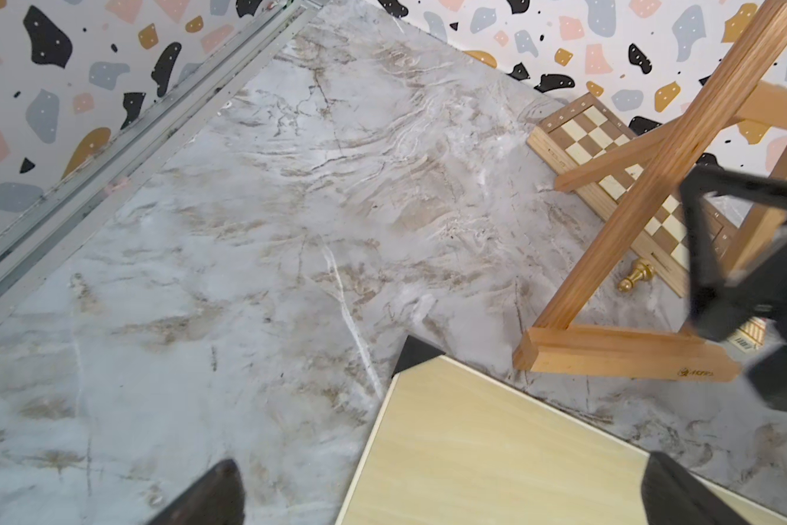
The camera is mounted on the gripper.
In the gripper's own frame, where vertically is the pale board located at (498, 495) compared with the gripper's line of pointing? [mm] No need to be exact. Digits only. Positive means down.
188

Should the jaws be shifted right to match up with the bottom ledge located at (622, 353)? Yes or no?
yes

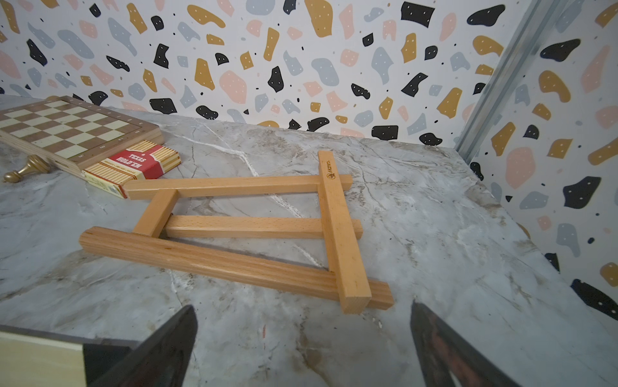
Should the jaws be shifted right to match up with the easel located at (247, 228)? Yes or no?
no

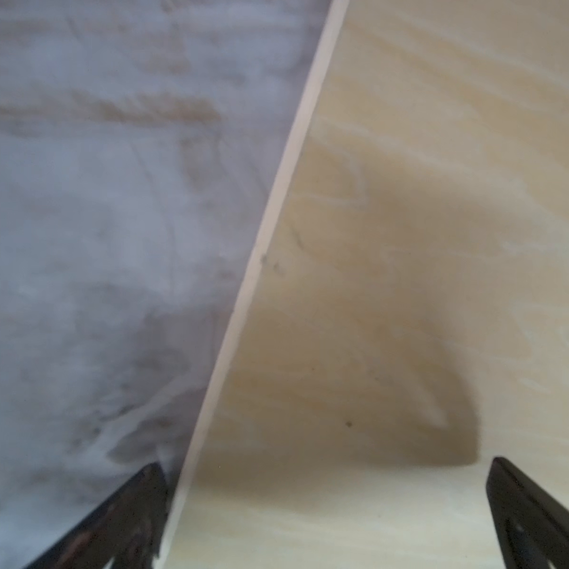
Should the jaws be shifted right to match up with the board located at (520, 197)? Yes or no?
yes

